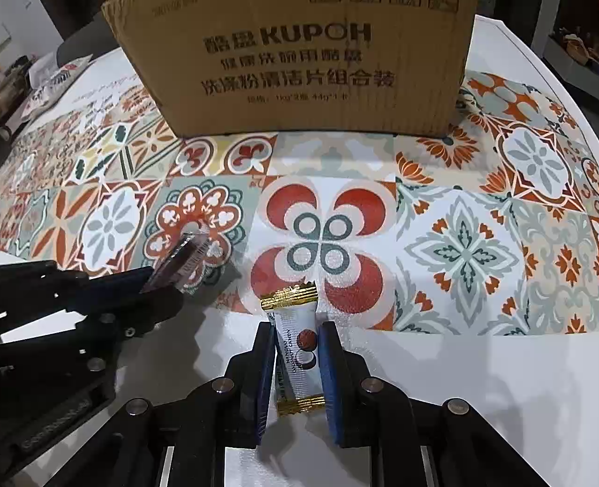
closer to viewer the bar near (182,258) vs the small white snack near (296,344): The small white snack
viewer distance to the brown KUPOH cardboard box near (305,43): 14 cm
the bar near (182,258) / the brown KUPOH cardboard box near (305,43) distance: 14 cm
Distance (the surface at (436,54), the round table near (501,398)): 20 cm
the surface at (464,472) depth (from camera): 4 cm
